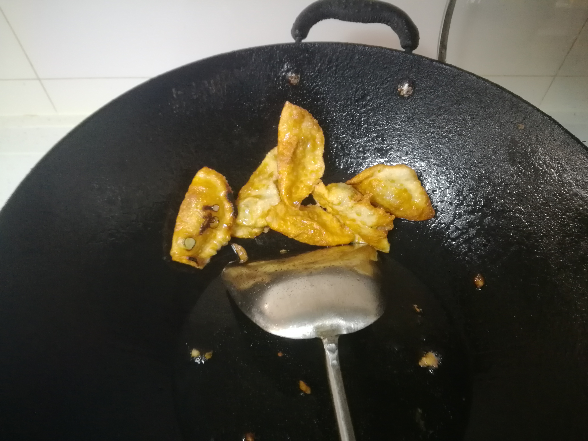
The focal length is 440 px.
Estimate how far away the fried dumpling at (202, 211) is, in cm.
31.6
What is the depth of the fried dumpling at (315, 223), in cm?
32.8
